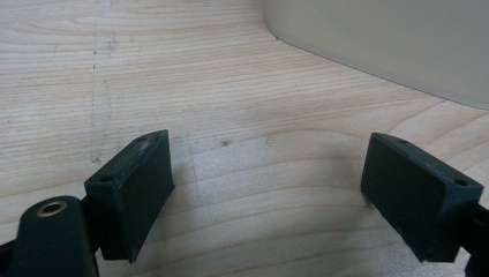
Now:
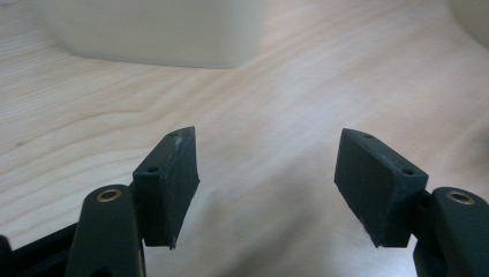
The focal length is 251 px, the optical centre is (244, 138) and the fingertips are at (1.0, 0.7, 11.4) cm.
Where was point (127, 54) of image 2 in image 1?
[356, 58]
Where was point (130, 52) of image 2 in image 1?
[363, 56]
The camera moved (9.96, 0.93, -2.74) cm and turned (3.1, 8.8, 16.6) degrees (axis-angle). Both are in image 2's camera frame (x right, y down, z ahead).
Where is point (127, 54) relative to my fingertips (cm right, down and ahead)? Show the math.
Same point in image 1: (356, 58)
Lens distortion: small
With the camera's turn undone = (356, 58) rotated by (-3.1, -8.8, -16.6) degrees = (288, 55)
Shift in x = 288 − 127 = 161 px
Pixels from centre = 288 − 244 = 44 px
Depth = (focal length × move right − pixels from centre × move ahead) / shift = (251 × 9.96 − 44 × (-2.74)) / 161 = (2499.96 − (-120.56)) / 161 = 2620.52 / 161 = 16.3 cm
Right of the camera = (x − centre x) × depth / focal length = (127 − 244) × 16.3 / 251 = -7.6 cm
Down from the camera = (y − centre y) × depth / focal length = (54 − 138) × 16.3 / 251 = -5.5 cm
From the fingertips = (right, down, depth) − fingertips = (-7.6, -5.5, 16.3) − (1.0, 0.7, 11.4) = (-8.6, -6.2, 4.9) cm
Would the fingertips close on that exact spot? no
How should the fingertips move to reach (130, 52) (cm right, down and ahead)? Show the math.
Same point in image 1: (363, 56)
Lens distortion: small
With the camera's turn undone = (363, 56) rotated by (-3.1, -8.8, -16.6) degrees = (294, 51)
Shift in x = 294 − 130 = 164 px
Pixels from centre = 294 − 244 = 50 px
Depth = (focal length × move right − pixels from centre × move ahead) / shift = (251 × 9.96 − 50 × (-2.74)) / 164 = (2499.96 − (-137)) / 164 = 2636.96 / 164 = 16.1 cm
Right of the camera = (x − centre x) × depth / focal length = (130 − 244) × 16.1 / 251 = -7.3 cm
Down from the camera = (y − centre y) × depth / focal length = (52 − 138) × 16.1 / 251 = -5.5 cm
From the fingertips = (right, down, depth) − fingertips = (-7.3, -5.5, 16.1) − (1.0, 0.7, 11.4) = (-8.3, -6.2, 4.7) cm
Would the fingertips close on that exact spot? no
